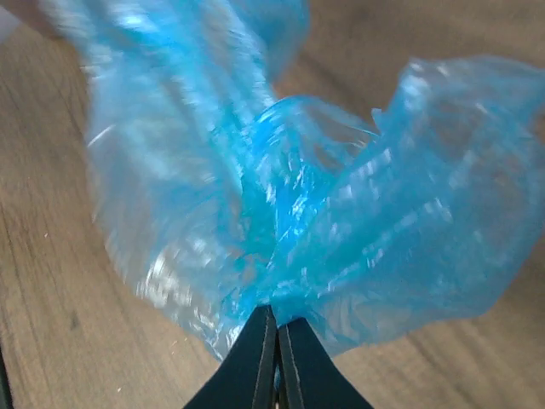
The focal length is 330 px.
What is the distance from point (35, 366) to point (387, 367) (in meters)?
0.306

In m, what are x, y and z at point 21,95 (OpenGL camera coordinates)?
(-0.354, 0.155, -0.467)

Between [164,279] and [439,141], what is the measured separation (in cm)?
22.9

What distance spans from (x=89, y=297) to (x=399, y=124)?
30.0 centimetres

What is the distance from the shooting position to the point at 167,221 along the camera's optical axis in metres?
0.285

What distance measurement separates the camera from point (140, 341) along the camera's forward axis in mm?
265

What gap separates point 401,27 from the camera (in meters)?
0.266

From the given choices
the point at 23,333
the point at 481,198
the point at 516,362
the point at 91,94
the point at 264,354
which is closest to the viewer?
the point at 264,354

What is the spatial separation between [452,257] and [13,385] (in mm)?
384

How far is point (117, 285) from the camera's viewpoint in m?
0.292

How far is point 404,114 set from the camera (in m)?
0.237

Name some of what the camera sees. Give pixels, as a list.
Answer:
- bag [282,187]

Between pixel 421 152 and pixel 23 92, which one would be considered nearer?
pixel 421 152

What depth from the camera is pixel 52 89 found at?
44.1cm

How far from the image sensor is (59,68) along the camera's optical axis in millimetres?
451

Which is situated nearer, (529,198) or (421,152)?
(529,198)

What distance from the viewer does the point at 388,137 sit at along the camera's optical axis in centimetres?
23.3

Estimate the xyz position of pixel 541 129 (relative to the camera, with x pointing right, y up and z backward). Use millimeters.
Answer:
(170, 47, -206)
